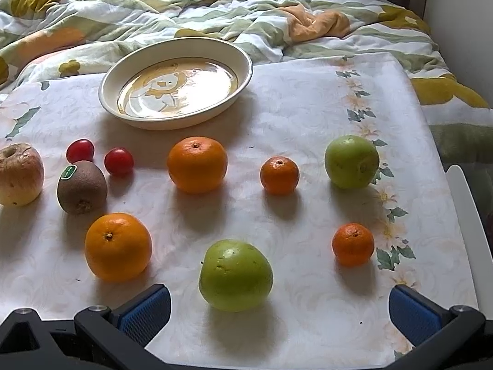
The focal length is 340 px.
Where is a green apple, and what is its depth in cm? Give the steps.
Position in the image: (235, 281)
Edges: (201, 269), (272, 284)
Span in the image = √((272 − 201)² + (284 − 269)²) = 73 px
Actual span ≈ 5.1 cm
Depth = focal length × actual span ÷ span in the image = 340 × 5.1 ÷ 73 = 23.8 cm
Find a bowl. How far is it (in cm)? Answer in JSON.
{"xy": [171, 84], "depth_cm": 42.1}
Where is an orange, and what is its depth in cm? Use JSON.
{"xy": [117, 248], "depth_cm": 23.8}
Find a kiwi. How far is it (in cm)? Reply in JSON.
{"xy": [82, 184], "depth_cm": 28.0}
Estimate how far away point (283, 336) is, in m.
0.25
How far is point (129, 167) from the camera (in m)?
0.33
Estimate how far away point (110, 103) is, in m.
0.37
